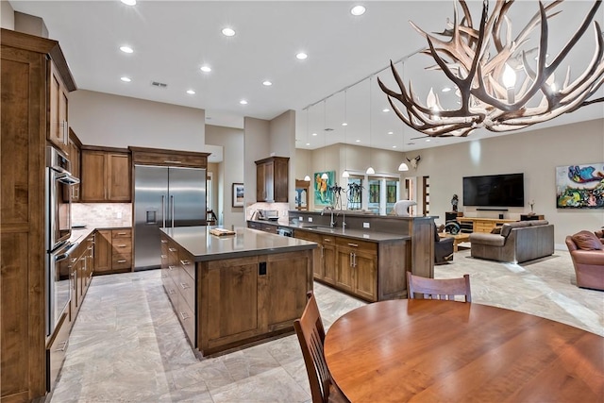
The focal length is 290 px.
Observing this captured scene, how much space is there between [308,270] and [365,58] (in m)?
3.22

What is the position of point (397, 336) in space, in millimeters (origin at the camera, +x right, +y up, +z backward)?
(422, -594, -1286)

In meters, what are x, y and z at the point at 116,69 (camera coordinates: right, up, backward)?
(-2.94, 2.10, -4.64)

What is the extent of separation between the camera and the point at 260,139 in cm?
750

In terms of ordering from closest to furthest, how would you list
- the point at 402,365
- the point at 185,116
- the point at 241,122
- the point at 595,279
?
1. the point at 402,365
2. the point at 595,279
3. the point at 185,116
4. the point at 241,122

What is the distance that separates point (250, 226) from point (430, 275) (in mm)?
4237

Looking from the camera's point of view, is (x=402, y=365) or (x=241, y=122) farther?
(x=241, y=122)

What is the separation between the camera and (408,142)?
10578 mm

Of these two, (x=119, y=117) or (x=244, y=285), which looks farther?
(x=119, y=117)

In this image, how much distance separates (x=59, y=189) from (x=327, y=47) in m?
3.47

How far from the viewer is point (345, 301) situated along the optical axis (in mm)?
3926

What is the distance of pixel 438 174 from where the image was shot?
11195 millimetres

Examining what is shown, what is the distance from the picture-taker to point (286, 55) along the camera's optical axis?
167 inches

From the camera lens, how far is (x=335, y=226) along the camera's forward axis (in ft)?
17.6

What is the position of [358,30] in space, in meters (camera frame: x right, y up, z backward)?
(0.69, 2.10, -3.59)

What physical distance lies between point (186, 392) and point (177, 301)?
1279 millimetres

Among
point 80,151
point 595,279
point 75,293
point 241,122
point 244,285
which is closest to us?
point 244,285

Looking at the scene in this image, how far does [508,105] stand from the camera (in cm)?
179

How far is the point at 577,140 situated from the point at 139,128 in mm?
10730

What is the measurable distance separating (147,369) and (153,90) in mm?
4932

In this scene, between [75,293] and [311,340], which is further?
[75,293]

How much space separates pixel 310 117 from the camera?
7.51m

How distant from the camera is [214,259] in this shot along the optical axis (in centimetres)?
243
